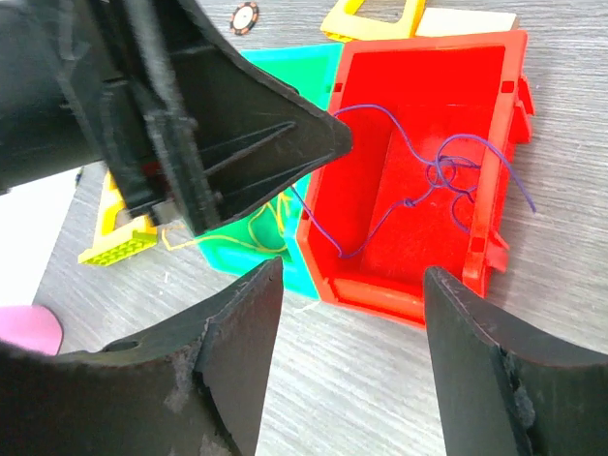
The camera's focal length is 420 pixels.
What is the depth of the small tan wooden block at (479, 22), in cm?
32.6
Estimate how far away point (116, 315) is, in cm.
47.3
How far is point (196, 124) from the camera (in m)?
0.146
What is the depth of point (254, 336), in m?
0.110
